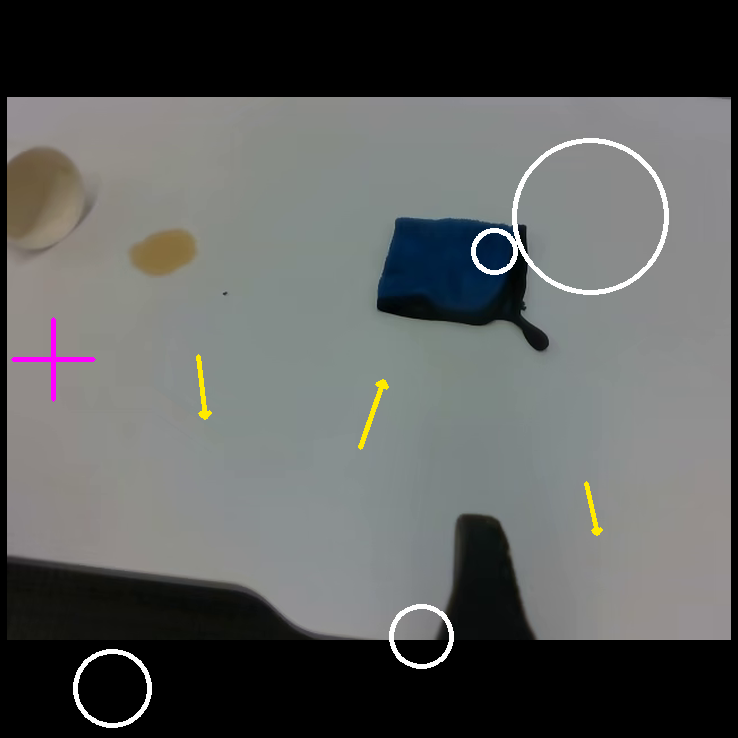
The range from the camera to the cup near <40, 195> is 25.0 in.
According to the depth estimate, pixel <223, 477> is 20.0 in from the camera.
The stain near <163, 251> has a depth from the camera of 24.6 in.
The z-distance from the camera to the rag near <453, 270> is 23.5 in.
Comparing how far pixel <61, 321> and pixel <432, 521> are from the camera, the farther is pixel <61, 321>.
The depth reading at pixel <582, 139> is 27.6 in.
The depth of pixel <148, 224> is 25.2 in.
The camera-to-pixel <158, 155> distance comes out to 27.1 in.
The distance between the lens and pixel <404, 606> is 18.0 in.
